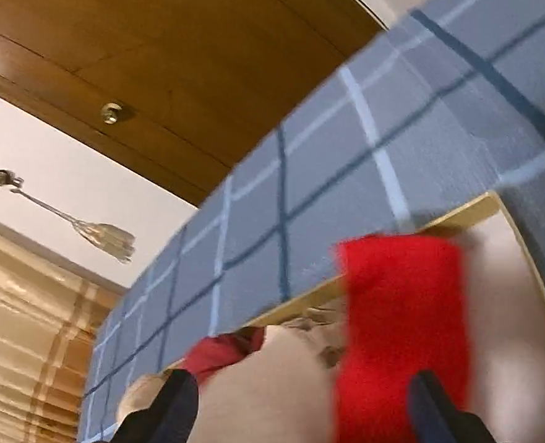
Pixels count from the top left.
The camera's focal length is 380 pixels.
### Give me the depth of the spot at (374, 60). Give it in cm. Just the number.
36.7

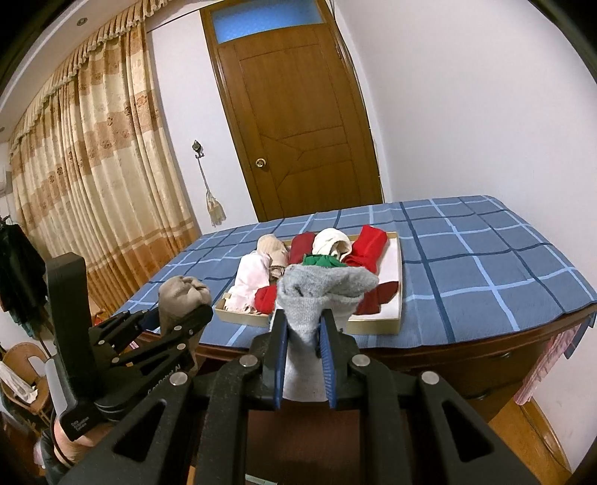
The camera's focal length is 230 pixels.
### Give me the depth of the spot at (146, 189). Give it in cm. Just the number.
129.0

